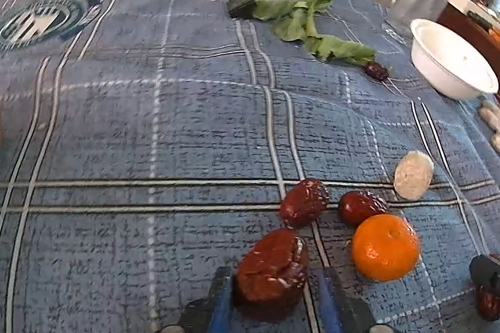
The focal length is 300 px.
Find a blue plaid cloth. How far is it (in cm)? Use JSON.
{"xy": [160, 124], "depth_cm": 16.8}
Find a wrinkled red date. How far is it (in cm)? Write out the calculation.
Position in the image: (307, 199)
Endpoints: (290, 189), (317, 217)
Size in pixels = √((317 - 290)² + (217 - 189)²) = 39 px
Physical size ≈ 2.0 cm
Distance from the camera = focal length · physical size / size in pixels = 300 · 2.0 / 39 = 15.4 cm
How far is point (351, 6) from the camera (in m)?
0.448
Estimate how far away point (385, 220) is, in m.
0.148
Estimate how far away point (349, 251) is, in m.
0.162
